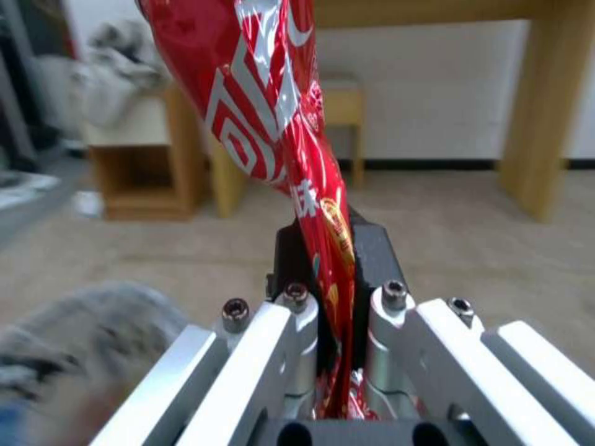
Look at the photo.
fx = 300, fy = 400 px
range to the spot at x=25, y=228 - 138.0cm
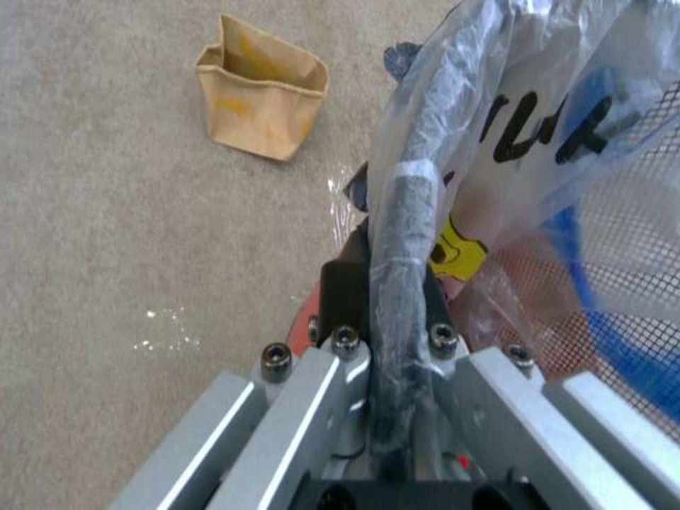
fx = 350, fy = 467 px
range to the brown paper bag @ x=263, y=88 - 46.3cm
